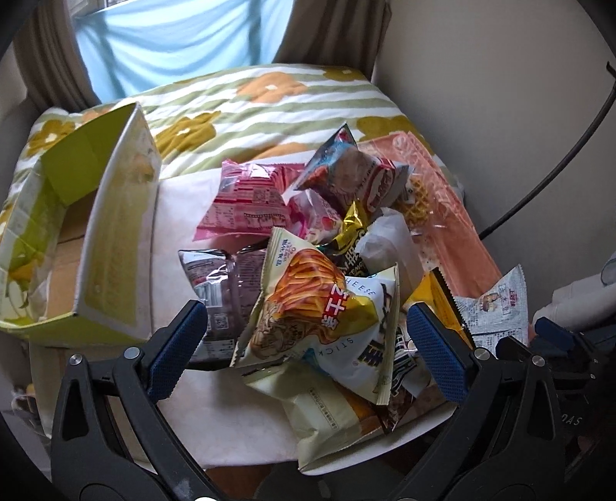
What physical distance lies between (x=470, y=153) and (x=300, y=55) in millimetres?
1053

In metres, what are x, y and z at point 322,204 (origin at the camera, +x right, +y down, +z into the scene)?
(0.017, -0.038, 0.282)

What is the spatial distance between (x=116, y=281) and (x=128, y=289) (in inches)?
0.88

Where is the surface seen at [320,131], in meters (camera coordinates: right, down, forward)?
(0.040, -0.352, 0.744)

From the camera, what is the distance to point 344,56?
110.8 centimetres

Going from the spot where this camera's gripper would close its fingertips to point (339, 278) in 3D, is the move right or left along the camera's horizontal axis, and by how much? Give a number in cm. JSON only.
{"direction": "right", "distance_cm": 2.2}

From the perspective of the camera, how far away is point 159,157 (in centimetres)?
33.2

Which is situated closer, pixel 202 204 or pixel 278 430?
pixel 278 430

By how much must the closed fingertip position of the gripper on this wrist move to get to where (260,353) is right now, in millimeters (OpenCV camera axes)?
(-36, 52, 27)

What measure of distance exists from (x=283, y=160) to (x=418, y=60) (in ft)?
3.069

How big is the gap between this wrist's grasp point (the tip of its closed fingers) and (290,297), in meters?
0.026

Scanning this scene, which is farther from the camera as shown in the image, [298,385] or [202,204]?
[202,204]

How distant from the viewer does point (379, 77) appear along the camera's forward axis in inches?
43.09

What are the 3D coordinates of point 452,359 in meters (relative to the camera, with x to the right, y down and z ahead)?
(0.052, 0.044, 0.066)

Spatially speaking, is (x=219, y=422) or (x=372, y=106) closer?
(x=219, y=422)

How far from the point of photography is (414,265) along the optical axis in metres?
0.247

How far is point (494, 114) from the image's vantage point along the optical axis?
0.514 meters

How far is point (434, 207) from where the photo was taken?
12.56 inches

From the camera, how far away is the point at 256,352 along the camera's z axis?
6.20 inches

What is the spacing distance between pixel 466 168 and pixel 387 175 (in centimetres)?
65.8

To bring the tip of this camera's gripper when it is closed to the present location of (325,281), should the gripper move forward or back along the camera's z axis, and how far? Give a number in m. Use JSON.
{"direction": "forward", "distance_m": 0.022}

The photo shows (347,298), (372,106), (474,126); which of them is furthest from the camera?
(372,106)

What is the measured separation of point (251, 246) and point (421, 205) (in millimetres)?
242

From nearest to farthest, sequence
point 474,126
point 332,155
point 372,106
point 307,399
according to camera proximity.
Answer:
point 307,399 → point 332,155 → point 474,126 → point 372,106

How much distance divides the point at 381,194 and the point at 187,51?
4.686 ft

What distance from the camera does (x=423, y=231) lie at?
31.7 centimetres

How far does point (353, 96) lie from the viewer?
897 mm
